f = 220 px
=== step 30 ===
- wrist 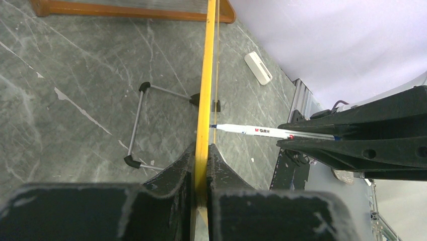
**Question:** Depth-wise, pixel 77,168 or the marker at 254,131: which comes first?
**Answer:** The marker at 254,131.

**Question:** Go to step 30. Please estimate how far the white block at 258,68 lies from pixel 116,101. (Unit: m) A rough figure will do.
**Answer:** 0.42 metres.

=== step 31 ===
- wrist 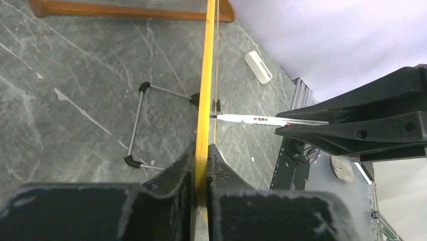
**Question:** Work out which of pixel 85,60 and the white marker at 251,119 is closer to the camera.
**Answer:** The white marker at 251,119.

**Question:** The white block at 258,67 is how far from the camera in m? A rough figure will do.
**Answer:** 0.63 metres.

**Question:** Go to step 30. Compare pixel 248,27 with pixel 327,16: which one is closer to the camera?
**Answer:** Pixel 327,16.

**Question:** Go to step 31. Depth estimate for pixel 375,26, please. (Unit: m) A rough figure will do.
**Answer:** 0.64 metres.

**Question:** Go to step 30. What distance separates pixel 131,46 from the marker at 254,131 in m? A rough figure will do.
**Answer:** 0.32 metres.

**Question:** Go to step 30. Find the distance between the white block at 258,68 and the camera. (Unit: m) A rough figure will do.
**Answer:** 0.63 metres.

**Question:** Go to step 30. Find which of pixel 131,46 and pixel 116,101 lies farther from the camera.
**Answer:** Pixel 131,46.

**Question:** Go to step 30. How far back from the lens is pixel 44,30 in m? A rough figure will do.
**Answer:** 0.32 metres.

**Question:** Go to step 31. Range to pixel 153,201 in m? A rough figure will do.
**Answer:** 0.04 metres.

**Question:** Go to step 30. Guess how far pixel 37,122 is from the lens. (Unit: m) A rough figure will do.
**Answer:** 0.28 metres.

